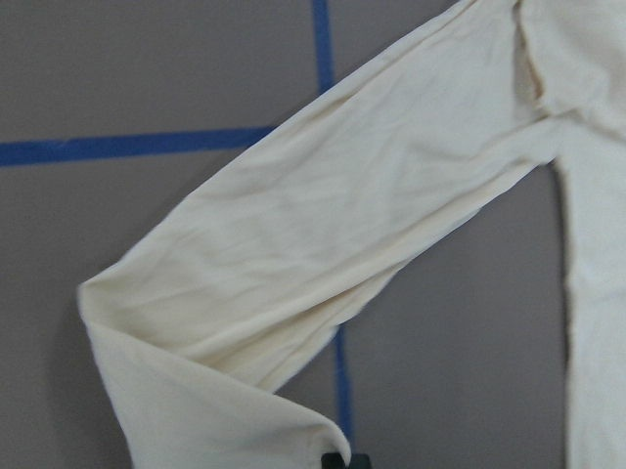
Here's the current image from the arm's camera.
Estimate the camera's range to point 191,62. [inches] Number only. 8.5
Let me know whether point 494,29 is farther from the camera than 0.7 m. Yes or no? No
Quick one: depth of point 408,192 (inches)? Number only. 10.3
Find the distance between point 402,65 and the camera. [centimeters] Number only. 25.9
